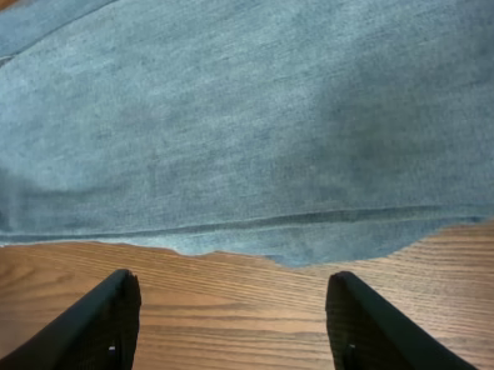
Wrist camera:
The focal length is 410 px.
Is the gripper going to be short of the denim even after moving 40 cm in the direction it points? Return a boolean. False
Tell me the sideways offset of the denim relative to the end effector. About 1.5 cm to the right, I think.
